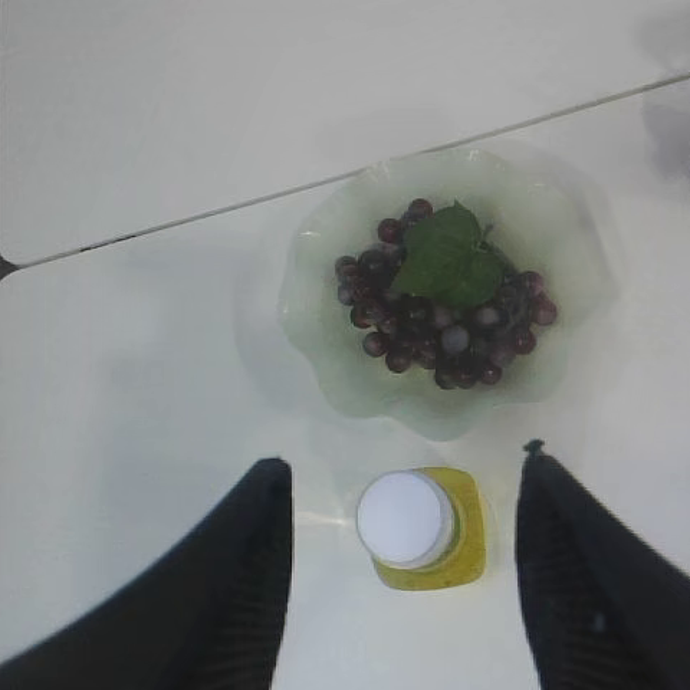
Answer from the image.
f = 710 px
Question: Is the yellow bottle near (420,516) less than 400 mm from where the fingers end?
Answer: Yes

